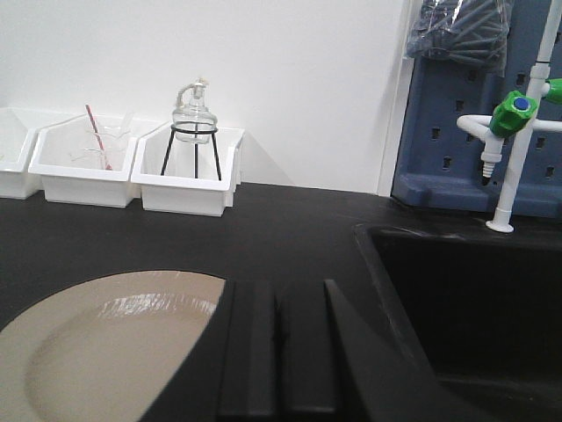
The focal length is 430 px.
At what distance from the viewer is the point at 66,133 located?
2.475 feet

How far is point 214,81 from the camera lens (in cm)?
85.9

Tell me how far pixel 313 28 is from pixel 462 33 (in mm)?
263

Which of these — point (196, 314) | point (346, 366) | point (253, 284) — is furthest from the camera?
point (196, 314)

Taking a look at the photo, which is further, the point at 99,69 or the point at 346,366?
the point at 99,69

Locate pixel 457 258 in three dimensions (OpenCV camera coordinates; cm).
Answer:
(29.3, 10.2, 72.5)

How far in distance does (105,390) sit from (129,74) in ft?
2.235

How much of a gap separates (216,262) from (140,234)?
13.6cm

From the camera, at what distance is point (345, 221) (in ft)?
2.456

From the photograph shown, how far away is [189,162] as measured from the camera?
2.743 feet

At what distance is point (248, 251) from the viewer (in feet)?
1.987

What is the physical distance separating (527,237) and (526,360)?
22.3 cm

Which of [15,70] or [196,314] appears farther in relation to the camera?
[15,70]

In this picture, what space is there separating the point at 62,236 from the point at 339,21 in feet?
1.977

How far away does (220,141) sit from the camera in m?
0.866

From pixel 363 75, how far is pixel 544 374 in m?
0.640

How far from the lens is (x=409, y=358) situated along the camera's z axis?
414 millimetres

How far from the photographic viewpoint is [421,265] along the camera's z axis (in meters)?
0.731

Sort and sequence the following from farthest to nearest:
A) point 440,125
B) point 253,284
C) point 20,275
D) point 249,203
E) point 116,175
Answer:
1. point 440,125
2. point 249,203
3. point 116,175
4. point 20,275
5. point 253,284

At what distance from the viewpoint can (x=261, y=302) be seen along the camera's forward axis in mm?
101

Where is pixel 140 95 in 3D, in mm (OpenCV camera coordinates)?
(-280, -202, 869)

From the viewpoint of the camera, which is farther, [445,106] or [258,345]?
[445,106]

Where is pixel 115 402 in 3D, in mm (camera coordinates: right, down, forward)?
(-115, 143, 307)
